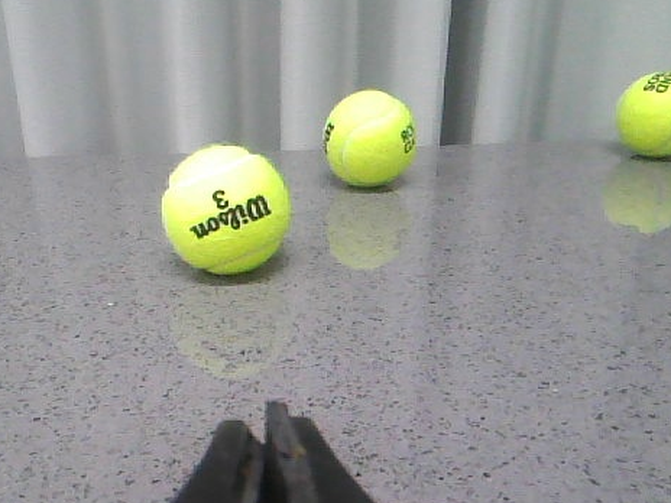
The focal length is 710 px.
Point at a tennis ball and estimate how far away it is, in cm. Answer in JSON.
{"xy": [226, 198], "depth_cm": 34.6}
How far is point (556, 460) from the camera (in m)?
0.23
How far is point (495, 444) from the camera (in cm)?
24.3
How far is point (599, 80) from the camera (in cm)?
62.9
